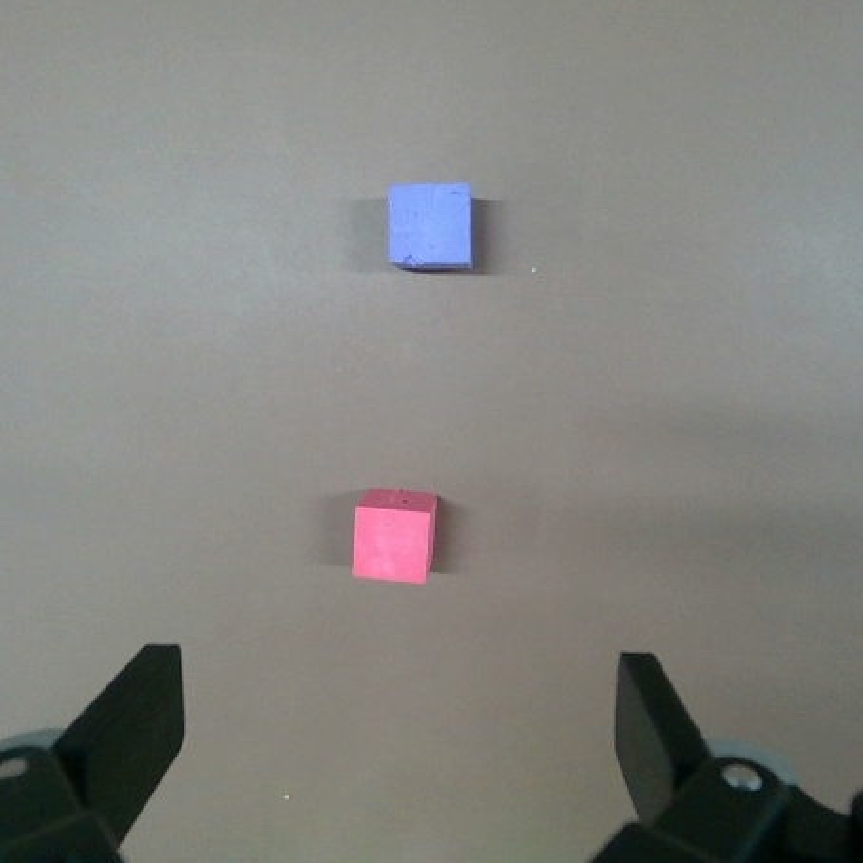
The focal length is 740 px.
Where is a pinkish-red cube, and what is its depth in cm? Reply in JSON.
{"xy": [394, 536], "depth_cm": 58.6}
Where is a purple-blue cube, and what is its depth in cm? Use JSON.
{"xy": [432, 227], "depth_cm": 55.2}
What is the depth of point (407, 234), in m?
0.554
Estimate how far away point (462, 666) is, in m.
0.657
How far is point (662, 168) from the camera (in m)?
0.589
